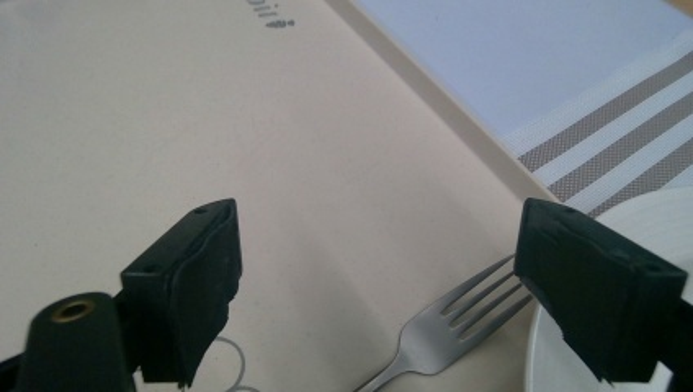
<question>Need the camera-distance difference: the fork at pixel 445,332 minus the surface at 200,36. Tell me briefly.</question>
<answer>Depth difference is -3.4 inches.</answer>
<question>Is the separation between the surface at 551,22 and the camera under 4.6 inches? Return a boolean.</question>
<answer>False</answer>
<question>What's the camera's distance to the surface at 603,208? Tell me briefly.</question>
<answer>Somewhere near 7.3 inches.</answer>
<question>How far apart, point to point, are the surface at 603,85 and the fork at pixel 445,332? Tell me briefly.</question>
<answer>About 7.7 inches apart.</answer>
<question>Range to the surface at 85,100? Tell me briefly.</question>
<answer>Roughly 8.2 inches.</answer>
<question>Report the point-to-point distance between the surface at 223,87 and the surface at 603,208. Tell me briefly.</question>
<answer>Around 8.9 inches, point to point.</answer>
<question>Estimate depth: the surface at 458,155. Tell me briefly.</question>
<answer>About 7.7 inches from the camera.</answer>
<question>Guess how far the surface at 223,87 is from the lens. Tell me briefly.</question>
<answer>Around 8.5 inches.</answer>
